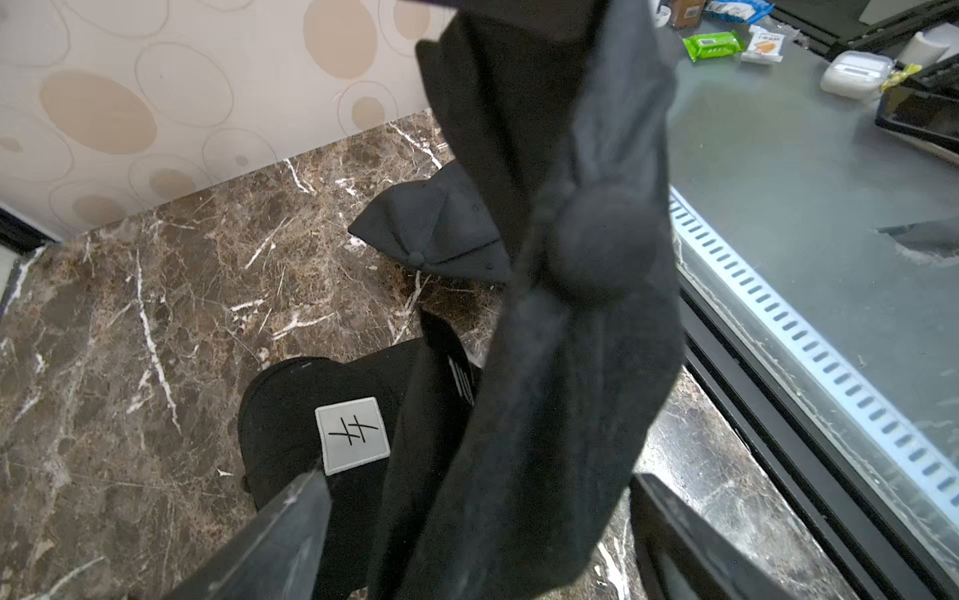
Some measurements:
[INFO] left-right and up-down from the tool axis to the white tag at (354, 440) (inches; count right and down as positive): (-3.7, 4.7)
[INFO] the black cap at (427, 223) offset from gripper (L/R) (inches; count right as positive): -1.9
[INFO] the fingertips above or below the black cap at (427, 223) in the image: below
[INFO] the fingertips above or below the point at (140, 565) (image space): above
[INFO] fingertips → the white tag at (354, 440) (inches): 7.7
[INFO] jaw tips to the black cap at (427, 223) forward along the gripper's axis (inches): 10.4
